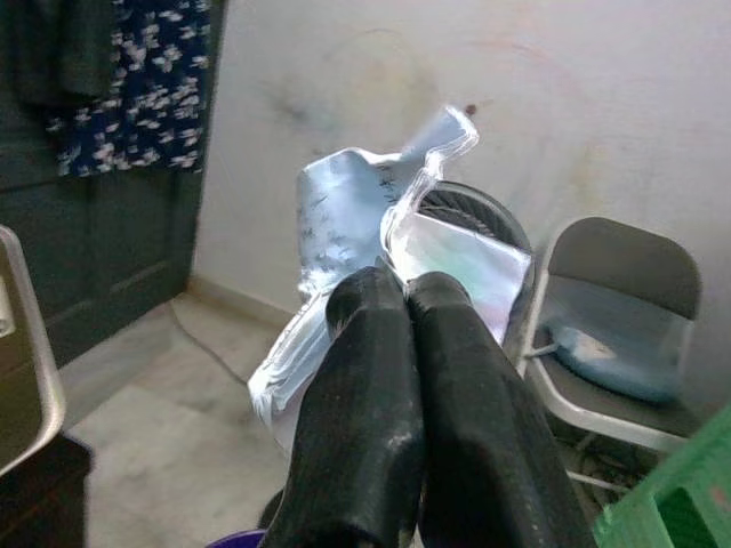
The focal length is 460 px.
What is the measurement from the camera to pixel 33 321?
39.3 cm

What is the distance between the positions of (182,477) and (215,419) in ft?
0.531

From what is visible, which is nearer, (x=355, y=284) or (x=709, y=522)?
(x=355, y=284)

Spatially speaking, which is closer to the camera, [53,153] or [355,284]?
[355,284]

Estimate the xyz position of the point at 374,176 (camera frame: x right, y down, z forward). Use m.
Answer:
(0.002, -0.026, 0.128)

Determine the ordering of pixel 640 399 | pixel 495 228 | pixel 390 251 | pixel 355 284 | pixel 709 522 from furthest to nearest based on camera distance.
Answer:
pixel 640 399
pixel 709 522
pixel 495 228
pixel 390 251
pixel 355 284

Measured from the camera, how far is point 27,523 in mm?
466

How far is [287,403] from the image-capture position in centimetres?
10.5

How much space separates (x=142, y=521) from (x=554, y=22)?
1.351 metres

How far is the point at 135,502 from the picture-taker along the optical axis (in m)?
0.874

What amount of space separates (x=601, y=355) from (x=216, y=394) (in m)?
0.897

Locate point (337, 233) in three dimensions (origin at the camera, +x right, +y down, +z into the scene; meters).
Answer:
(-0.008, -0.010, 0.130)

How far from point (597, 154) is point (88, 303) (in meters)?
1.285

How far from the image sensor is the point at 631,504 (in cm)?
92.4

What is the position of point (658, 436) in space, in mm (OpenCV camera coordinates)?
(571, 325, 900)

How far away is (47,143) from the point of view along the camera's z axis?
0.888 metres

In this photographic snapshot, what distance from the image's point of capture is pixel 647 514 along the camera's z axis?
0.884m

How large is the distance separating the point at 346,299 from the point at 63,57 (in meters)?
0.916

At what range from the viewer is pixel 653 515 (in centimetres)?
86.8

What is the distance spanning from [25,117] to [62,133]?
5.8 cm

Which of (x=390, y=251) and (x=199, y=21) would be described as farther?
(x=199, y=21)

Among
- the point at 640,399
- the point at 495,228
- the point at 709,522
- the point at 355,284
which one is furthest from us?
the point at 640,399

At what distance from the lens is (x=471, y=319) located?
0.075 meters
